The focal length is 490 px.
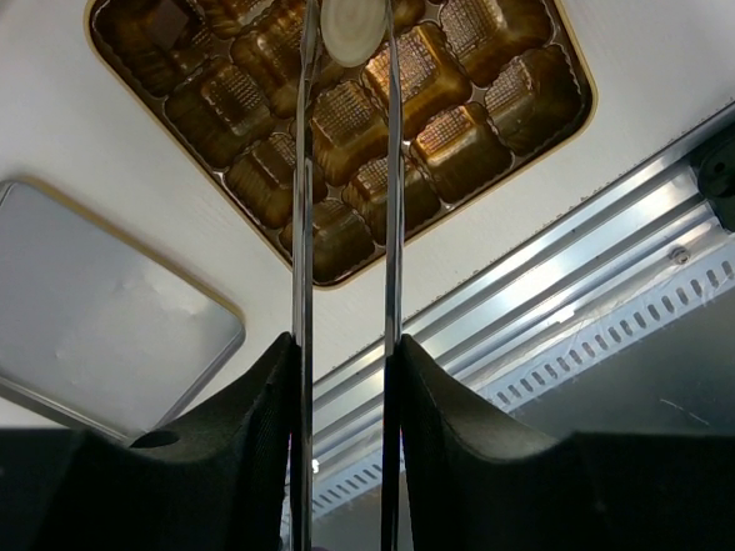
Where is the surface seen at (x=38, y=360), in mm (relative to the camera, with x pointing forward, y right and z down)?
(371, -257, 66)

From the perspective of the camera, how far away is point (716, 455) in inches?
1.32

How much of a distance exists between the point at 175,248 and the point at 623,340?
341 mm

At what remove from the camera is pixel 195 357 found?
37.6cm

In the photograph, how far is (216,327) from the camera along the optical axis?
363 millimetres

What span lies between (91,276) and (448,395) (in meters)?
0.32

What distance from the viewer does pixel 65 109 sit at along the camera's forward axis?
28.2 cm

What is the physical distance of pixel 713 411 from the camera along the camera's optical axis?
0.43m

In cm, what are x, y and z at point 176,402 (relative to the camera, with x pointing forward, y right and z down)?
(40.0, -15.8, 10.6)

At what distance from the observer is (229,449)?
6.5 cm

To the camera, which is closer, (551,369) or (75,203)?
(75,203)

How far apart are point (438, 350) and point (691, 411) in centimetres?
23.8

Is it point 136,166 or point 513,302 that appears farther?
point 513,302

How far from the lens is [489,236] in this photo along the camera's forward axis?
335 millimetres

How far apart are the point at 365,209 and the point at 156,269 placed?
0.524 ft

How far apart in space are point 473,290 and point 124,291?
25.0 centimetres

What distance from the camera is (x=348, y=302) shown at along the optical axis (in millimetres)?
358

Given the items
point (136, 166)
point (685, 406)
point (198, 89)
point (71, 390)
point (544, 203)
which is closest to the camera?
point (198, 89)

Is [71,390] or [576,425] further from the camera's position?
[576,425]

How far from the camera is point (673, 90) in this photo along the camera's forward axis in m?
0.29

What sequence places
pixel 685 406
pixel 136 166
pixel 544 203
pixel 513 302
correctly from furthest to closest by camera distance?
pixel 685 406
pixel 513 302
pixel 544 203
pixel 136 166

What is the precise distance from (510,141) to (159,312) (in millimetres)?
265

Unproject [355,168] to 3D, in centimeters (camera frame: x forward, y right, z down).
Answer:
(26.3, -0.6, -5.7)
